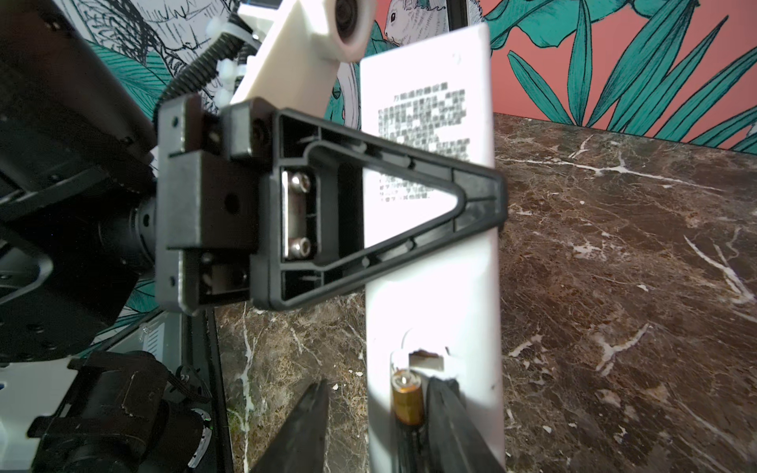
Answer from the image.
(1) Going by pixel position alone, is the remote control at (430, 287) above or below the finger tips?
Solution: above
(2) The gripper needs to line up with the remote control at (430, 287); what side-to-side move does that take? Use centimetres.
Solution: 2 centimetres right
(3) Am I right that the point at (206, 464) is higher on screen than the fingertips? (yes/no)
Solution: no
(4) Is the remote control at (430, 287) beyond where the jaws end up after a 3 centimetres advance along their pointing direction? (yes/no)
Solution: no
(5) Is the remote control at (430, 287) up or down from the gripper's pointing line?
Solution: up
